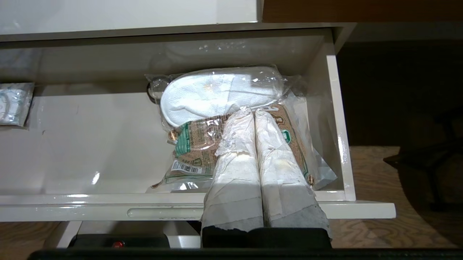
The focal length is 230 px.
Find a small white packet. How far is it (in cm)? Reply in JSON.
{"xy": [12, 103], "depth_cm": 53.2}
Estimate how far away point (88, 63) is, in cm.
47.8
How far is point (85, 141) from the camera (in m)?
0.55
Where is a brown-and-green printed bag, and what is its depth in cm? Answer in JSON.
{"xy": [195, 144], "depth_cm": 46.0}
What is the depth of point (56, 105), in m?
0.57
